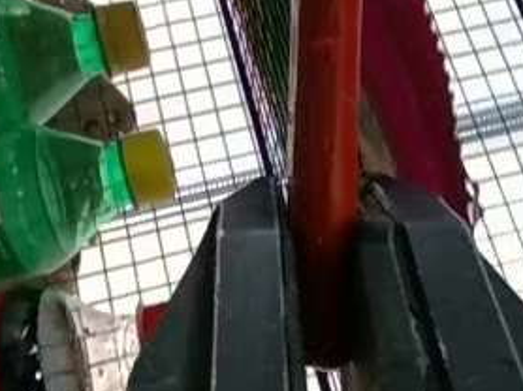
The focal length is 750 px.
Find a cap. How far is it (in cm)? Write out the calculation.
Position in the image: (119, 19)
Edge pixels: (115, 4), (131, 70)
Span in the image = √((131 − 115)² + (70 − 4)²) = 68 px
Real span ≈ 3.0 cm
Depth = focal length × real span / span in the image = 750 × 3.0 / 68 = 33.1 cm
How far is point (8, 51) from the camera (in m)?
0.307
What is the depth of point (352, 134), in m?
0.077
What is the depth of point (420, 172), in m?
0.119
